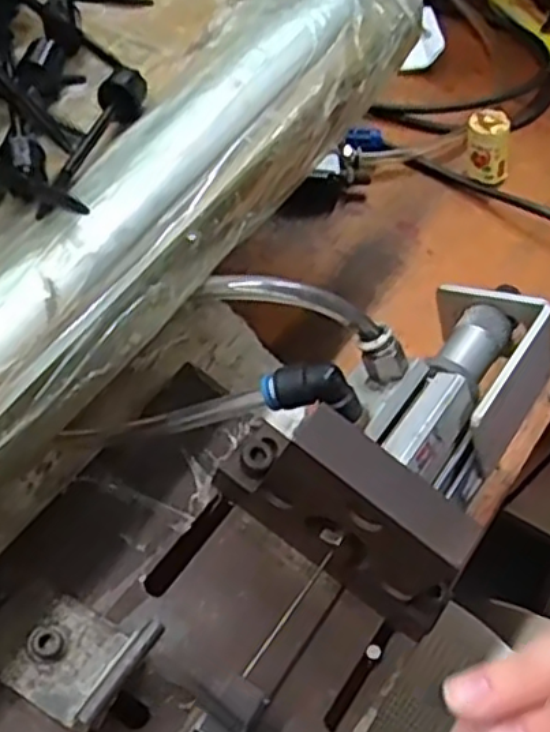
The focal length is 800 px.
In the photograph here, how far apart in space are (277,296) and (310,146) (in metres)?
0.075

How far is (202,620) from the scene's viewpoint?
29.2 cm

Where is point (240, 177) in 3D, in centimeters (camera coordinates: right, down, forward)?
(-1.2, -6.7, 29.9)

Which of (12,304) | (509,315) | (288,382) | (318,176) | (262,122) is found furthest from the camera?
(318,176)

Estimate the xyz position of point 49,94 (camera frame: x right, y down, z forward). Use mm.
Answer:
(-84, -102, 323)

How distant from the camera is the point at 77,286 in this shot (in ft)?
0.824

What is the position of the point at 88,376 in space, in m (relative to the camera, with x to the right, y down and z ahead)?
(-0.058, 0.004, 0.256)

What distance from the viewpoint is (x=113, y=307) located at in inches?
10.21

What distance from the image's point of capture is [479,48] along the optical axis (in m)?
0.627

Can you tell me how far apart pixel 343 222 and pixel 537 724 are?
0.355 metres

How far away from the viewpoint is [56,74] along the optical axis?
0.321 m

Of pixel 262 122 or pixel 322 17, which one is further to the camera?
pixel 322 17

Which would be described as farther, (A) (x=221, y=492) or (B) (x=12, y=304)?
(A) (x=221, y=492)

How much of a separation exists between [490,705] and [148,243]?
0.580ft

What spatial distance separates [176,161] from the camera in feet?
0.938

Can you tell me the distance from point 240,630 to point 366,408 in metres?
0.097

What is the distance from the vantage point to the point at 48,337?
9.53 inches

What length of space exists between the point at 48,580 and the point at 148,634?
63mm

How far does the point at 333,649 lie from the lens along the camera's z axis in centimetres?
30.3

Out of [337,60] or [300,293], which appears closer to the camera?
[300,293]

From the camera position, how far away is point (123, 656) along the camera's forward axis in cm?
23.3

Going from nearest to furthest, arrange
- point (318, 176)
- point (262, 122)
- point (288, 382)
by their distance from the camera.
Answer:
point (288, 382) → point (262, 122) → point (318, 176)

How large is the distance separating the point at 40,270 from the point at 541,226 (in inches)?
13.44
